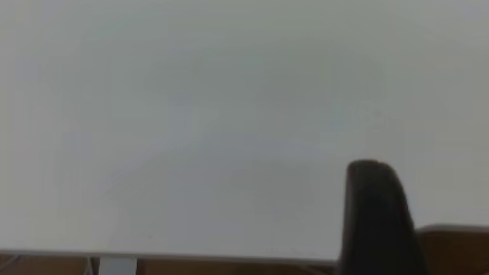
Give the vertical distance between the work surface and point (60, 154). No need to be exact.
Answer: 0 in.
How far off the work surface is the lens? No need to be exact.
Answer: 18 in.
